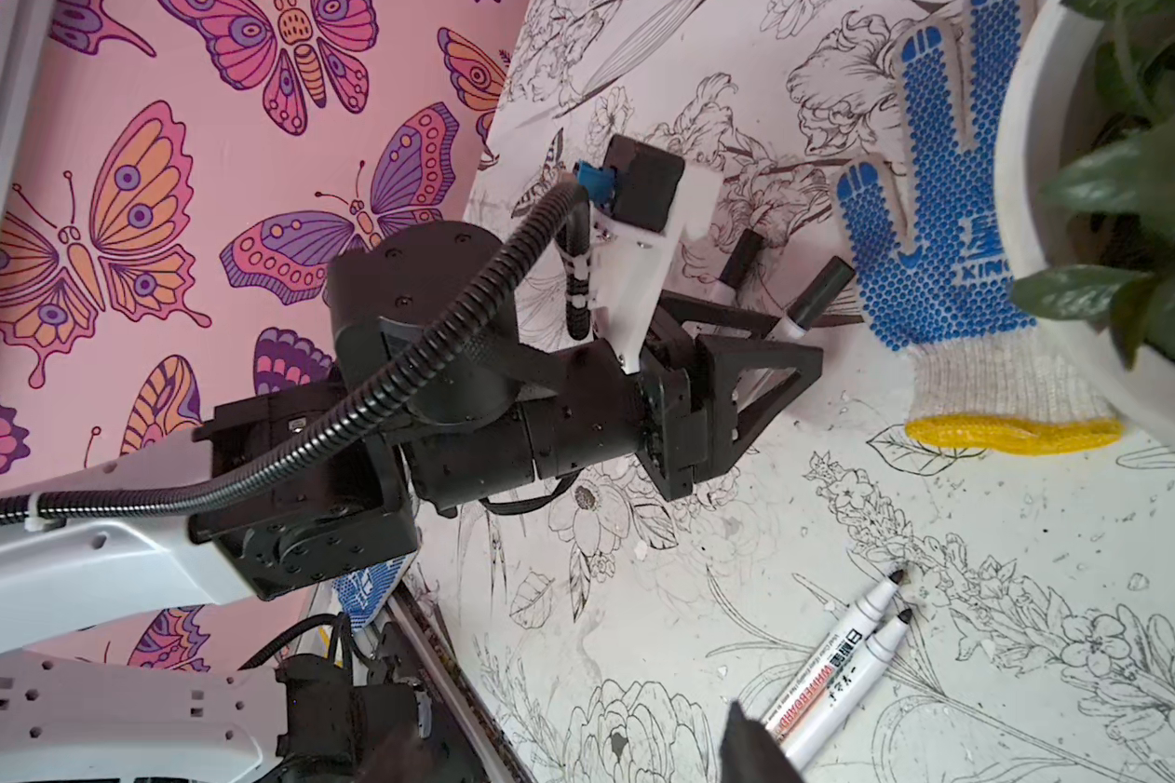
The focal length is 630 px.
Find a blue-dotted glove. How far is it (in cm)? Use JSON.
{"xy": [1001, 395], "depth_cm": 26.8}
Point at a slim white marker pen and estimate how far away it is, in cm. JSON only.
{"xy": [858, 678], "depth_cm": 28.9}
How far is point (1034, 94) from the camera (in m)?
0.161
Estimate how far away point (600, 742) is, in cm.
41.3
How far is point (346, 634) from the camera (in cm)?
65.6
